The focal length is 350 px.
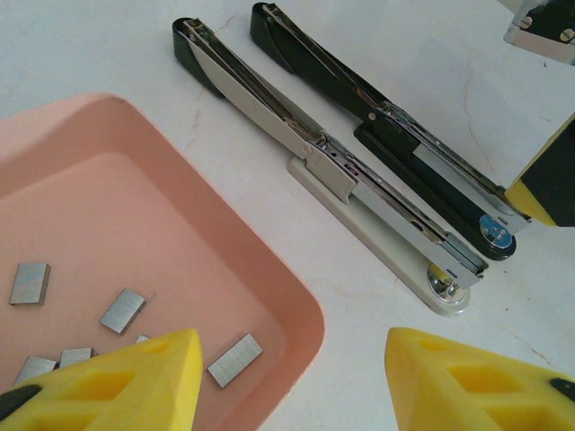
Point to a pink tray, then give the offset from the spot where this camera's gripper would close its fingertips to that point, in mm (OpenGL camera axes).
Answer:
[136, 111], offset (-84, 91, -98)

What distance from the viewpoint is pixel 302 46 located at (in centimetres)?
28.8

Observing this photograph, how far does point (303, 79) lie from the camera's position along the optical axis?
30.8 centimetres

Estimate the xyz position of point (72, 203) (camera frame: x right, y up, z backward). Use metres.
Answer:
(-0.122, 0.007, -0.198)

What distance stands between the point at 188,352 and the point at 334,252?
0.512 ft

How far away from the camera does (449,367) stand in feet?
0.23

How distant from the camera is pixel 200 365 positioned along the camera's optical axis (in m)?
0.10

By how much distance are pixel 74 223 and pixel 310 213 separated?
14.1 cm

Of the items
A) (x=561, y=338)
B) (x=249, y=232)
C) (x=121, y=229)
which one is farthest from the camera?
(x=561, y=338)

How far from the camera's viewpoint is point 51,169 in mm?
200

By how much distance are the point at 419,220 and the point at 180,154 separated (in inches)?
5.78

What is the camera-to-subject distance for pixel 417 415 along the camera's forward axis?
0.07 metres

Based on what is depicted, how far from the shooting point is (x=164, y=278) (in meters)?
0.19

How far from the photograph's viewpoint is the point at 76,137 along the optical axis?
0.20 m

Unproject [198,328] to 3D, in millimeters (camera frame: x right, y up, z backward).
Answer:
(-47, -59, -183)

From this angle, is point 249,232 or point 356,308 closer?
point 249,232

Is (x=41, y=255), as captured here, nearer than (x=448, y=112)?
Yes

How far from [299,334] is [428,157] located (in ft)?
0.55
